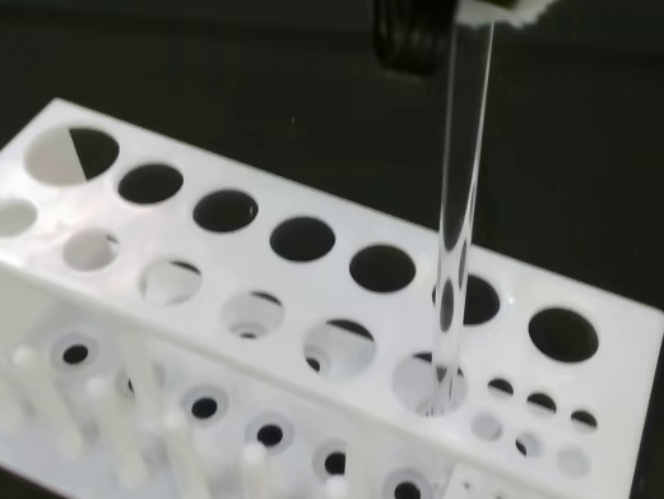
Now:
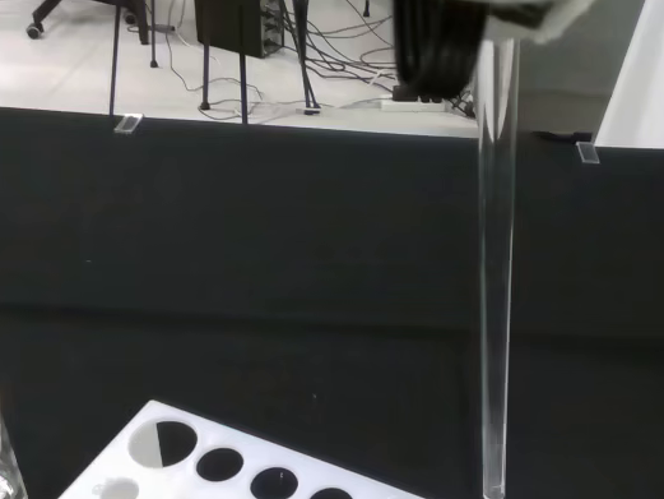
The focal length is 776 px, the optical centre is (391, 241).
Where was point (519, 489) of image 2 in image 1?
[541, 228]
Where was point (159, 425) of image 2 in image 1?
[73, 133]
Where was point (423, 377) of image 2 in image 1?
[426, 98]
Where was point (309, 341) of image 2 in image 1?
[282, 52]
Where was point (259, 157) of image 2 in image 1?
out of view
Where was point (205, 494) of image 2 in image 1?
[130, 221]
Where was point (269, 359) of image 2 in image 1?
[232, 73]
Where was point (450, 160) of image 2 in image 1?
out of view
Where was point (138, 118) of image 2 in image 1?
out of view
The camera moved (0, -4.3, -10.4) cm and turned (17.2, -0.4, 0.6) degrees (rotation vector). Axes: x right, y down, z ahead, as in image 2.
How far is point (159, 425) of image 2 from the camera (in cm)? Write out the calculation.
Same point in image 1: (73, 133)
Lens distortion: small
Corrected for the turn = (73, 133) rotated by (-17.2, 0.4, -0.6) degrees = (78, 371)
Shift in x = 78 − 159 = -81 px
Pixels from centre = 78 − 391 = -313 px
Depth = (focal length × move right − pixels from centre × move ahead) / shift = (776 × 0 − (-313) × (-10.4)) / (-81) = (0 − 3255.2) / (-81) = -3255.2 / (-81) = 40.2 cm
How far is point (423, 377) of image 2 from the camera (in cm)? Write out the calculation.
Same point in image 1: (426, 98)
Lens distortion: small
Corrected for the turn = (426, 98) rotated by (-17.2, 0.4, -0.6) degrees = (431, 333)
Shift in y = 333 − 377 = -44 px
Pixels from centre = 333 − 241 = 92 px
Depth = (focal length × move down − pixels from centre × move ahead) / shift = (776 × (-4.3) − 92 × (-10.4)) / (-44) = (-3336.8 − (-956.8)) / (-44) = -2380 / (-44) = 54.1 cm
